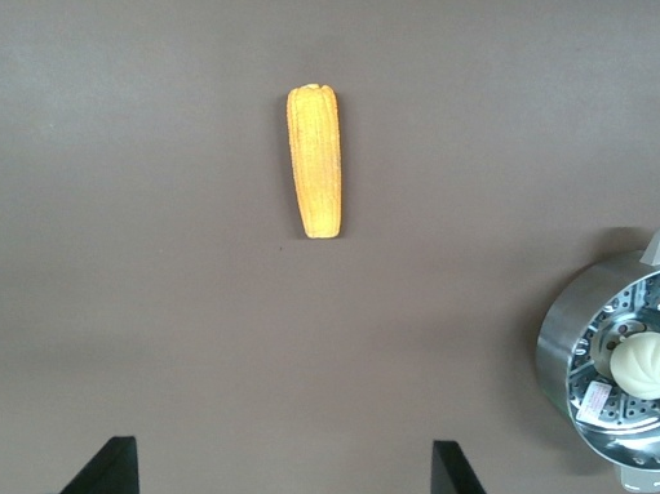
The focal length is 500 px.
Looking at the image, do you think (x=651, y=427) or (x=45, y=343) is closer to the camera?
(x=45, y=343)

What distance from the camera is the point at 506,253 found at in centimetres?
57.2

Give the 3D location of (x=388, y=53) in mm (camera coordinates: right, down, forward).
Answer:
(60, -200, 526)

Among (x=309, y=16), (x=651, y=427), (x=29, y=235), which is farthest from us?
(x=651, y=427)

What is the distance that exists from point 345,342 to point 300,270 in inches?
4.04

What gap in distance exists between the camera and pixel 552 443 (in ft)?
2.044

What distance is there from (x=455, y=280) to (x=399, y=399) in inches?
6.35

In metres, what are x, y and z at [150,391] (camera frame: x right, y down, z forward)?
(-0.217, 0.175, 0.592)

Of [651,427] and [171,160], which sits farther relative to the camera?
[651,427]

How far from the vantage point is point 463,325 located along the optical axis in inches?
23.13

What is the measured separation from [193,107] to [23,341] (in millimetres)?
339

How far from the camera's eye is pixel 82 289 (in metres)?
0.564

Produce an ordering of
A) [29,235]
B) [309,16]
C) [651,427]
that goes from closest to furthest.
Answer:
[309,16]
[29,235]
[651,427]

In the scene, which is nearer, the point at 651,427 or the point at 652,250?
the point at 652,250

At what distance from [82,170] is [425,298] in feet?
1.335

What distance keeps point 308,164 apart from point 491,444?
418 millimetres

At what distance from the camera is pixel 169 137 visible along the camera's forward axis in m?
0.534

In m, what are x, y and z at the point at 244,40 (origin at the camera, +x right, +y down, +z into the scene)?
(-0.087, -0.211, 0.518)

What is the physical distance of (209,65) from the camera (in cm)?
52.2

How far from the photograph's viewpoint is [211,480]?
0.618 m

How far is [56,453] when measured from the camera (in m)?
0.604

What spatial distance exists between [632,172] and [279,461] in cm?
53.5

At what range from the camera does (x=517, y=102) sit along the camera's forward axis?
1.770 ft
